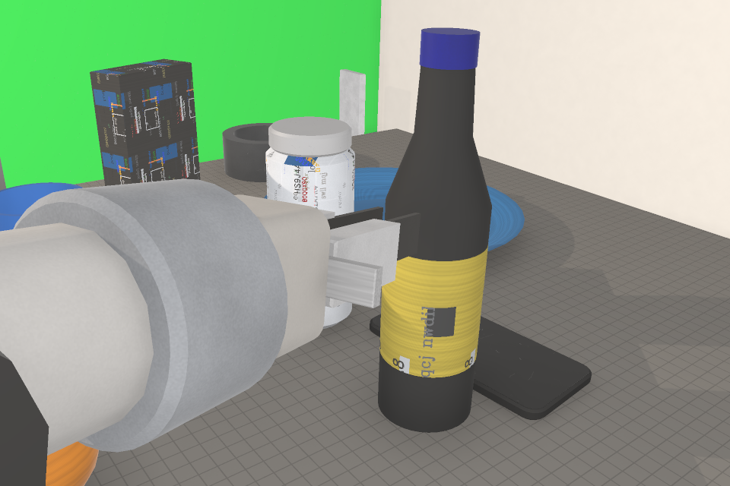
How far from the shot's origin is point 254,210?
23.0 cm

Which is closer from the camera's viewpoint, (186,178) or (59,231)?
(59,231)

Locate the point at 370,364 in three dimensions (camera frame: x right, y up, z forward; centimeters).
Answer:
(0.4, -8.6, 48.2)

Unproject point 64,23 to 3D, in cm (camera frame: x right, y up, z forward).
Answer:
(-127.3, 92.9, 291.0)

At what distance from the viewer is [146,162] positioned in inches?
25.53

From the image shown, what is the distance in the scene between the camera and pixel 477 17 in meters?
3.502

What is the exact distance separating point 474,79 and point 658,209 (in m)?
2.937

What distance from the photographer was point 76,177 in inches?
124.13

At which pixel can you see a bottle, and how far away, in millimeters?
[447, 247], 367 millimeters

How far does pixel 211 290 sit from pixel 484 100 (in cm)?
356.9

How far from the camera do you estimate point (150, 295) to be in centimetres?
16.8

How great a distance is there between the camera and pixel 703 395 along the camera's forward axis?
0.458 meters

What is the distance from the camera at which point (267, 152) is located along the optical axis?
48.8 centimetres

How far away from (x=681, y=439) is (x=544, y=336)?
0.421 ft

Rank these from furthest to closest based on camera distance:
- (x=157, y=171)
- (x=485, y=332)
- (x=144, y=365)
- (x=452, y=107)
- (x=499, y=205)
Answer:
(x=499, y=205)
(x=157, y=171)
(x=485, y=332)
(x=452, y=107)
(x=144, y=365)

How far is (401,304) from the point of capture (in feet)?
1.277

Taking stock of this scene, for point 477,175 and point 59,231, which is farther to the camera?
point 477,175

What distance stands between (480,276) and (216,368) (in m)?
0.231
